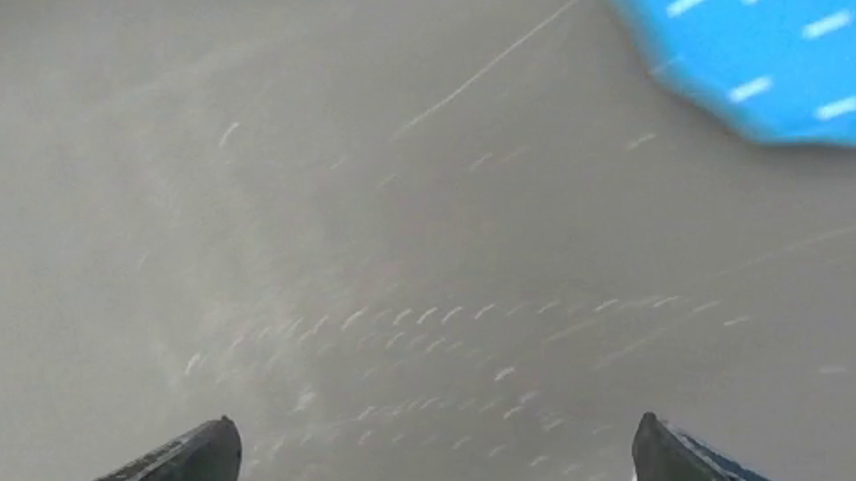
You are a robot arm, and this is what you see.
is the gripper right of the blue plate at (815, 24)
no
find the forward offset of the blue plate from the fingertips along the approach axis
24.5cm in the pointing direction.
